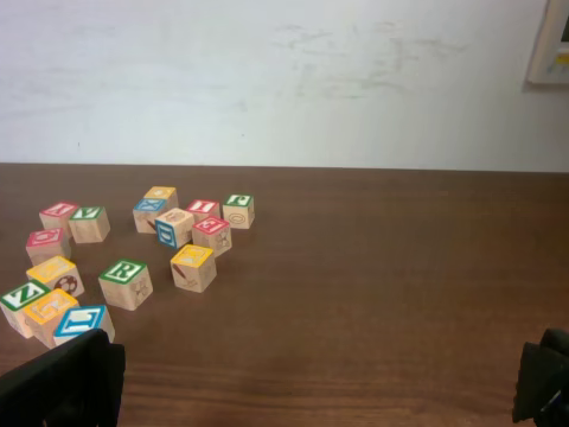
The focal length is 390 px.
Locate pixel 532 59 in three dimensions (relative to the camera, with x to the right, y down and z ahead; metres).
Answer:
(0.364, -0.225, 0.543)

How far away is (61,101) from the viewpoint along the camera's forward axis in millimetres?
596

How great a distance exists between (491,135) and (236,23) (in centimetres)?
42.9

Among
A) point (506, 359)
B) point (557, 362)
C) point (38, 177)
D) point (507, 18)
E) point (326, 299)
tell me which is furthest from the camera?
point (38, 177)

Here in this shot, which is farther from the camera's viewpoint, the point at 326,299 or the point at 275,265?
the point at 275,265

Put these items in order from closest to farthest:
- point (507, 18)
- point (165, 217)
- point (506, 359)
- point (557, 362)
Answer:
point (557, 362) → point (506, 359) → point (165, 217) → point (507, 18)

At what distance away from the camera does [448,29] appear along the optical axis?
0.526m

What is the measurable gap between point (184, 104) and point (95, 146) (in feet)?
0.551

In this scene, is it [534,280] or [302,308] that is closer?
[302,308]

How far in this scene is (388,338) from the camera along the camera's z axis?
31.6 cm

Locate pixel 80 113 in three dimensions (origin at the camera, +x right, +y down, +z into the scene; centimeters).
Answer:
(-31.6, -15.5, 60.5)

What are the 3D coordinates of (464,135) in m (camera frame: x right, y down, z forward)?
(0.289, -0.125, 0.604)

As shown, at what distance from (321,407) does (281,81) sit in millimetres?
449

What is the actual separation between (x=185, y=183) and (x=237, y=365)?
344 millimetres

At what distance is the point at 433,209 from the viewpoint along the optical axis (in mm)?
509

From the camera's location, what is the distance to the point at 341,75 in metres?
0.562

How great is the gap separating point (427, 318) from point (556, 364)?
269 millimetres

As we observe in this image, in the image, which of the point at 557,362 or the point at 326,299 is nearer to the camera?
the point at 557,362

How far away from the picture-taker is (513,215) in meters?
0.493

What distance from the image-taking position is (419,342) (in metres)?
0.312

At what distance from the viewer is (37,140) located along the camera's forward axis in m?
0.631

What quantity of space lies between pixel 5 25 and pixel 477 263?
687 mm

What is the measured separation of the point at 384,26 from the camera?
0.527 metres
